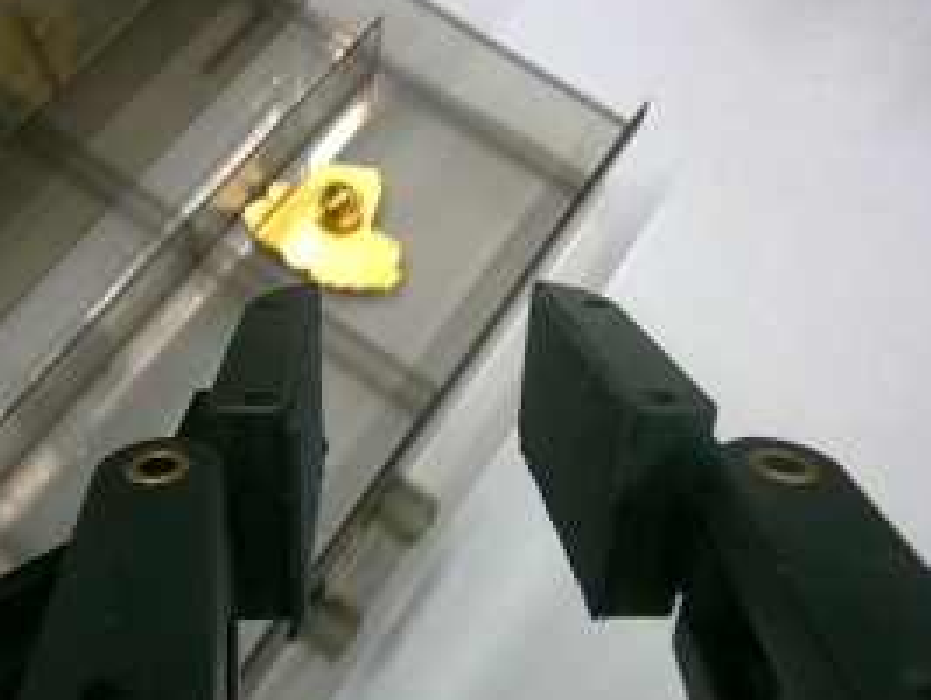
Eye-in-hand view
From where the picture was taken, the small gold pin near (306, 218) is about 18.5 centimeters away.
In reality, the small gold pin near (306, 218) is 3.0 centimeters wide.
